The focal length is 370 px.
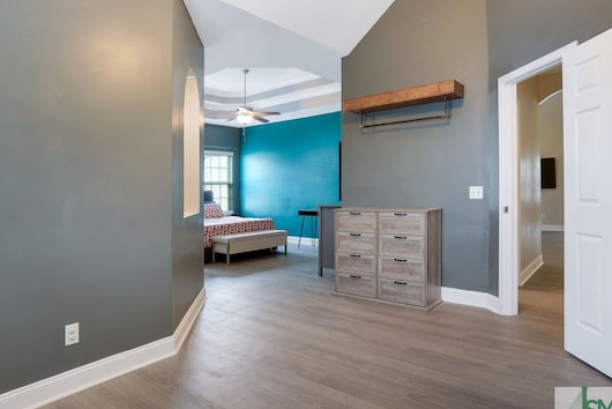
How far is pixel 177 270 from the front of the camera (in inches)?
106

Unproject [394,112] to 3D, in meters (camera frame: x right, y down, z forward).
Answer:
(0.95, -0.99, 3.95)

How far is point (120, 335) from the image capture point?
7.46 ft

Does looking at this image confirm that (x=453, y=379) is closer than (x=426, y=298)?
Yes

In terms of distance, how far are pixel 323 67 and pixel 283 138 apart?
11.5ft

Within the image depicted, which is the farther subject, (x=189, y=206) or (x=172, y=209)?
(x=189, y=206)

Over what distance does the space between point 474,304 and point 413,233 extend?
904mm

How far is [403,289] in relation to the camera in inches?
138

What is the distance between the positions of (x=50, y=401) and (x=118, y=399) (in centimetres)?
35

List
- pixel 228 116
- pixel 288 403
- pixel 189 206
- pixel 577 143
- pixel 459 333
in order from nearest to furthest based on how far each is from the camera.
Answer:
1. pixel 288 403
2. pixel 577 143
3. pixel 459 333
4. pixel 189 206
5. pixel 228 116

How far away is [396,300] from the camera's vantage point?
354cm

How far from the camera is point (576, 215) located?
7.79 feet

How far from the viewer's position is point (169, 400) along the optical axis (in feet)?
6.40

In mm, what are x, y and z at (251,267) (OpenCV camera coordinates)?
(-800, 911, 5403)

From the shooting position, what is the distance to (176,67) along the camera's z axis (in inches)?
102

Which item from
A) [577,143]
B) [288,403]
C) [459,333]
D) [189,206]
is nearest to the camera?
[288,403]

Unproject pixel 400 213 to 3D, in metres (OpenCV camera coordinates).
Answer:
(0.89, 0.08, 3.48)

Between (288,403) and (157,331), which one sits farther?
(157,331)

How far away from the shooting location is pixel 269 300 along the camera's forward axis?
372cm

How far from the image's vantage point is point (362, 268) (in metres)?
3.73

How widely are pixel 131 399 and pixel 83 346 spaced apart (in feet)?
1.42

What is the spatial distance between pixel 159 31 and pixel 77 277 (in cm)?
163

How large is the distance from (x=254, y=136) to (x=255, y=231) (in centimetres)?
303
